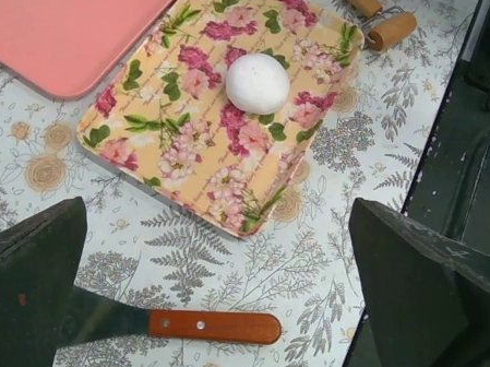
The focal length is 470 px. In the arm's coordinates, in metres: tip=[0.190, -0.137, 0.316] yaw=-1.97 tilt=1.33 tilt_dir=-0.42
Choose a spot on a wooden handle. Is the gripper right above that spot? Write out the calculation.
Wooden handle: at (252, 328)
Spot straight below the gripper: (197, 318)
Offset right in the picture: about 0.049 m
Offset up in the picture: about -0.008 m
Picture right, in the arm's axes = (cos(yaw), sin(yaw)) = (cos(-1.97), sin(-1.97)) = (-0.389, -0.921)
Picture up, in the arm's axes = (-sin(yaw), cos(yaw)) = (0.921, -0.389)
Move = offset right * picture right + offset up * picture up = 0.049 * (-0.389, -0.921) + (-0.008) * (0.921, -0.389) = (-0.026, -0.042) m
Target = tip + move = (0.190, -0.137) + (-0.026, -0.042) = (0.164, -0.179) m
Distance to move = sqrt((-0.026)^2 + (-0.042)^2) = 0.049 m
Lined up (within 0.02 m)? 0.049 >= 0.02, so no
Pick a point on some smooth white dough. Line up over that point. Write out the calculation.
Smooth white dough: at (255, 75)
Spot straight below the gripper: (197, 318)
Offset right in the picture: about 0.054 m
Offset up in the picture: about 0.233 m
Picture right, in the arm's axes = (cos(yaw), sin(yaw)) = (cos(-1.97), sin(-1.97)) = (-0.389, -0.921)
Picture up, in the arm's axes = (-sin(yaw), cos(yaw)) = (0.921, -0.389)
Move = offset right * picture right + offset up * picture up = 0.054 * (-0.389, -0.921) + 0.233 * (0.921, -0.389) = (0.194, -0.140) m
Target = tip + move = (0.190, -0.137) + (0.194, -0.140) = (0.384, -0.277) m
Distance to move = sqrt(0.194^2 + (-0.140)^2) = 0.239 m
Lined up before moving (within 0.02 m)? 0.239 >= 0.02, so no
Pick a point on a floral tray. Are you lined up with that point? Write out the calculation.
Floral tray: at (217, 155)
Spot straight below the gripper: (197, 318)
Offset right in the picture: about 0.018 m
Offset up in the picture: about 0.162 m
Picture right, in the arm's axes = (cos(yaw), sin(yaw)) = (cos(-1.97), sin(-1.97)) = (-0.389, -0.921)
Picture up, in the arm's axes = (-sin(yaw), cos(yaw)) = (0.921, -0.389)
Move = offset right * picture right + offset up * picture up = 0.018 * (-0.389, -0.921) + 0.162 * (0.921, -0.389) = (0.142, -0.080) m
Target = tip + move = (0.190, -0.137) + (0.142, -0.080) = (0.332, -0.217) m
Distance to move = sqrt(0.142^2 + (-0.080)^2) = 0.163 m
Lined up (within 0.02 m)? 0.163 >= 0.02, so no
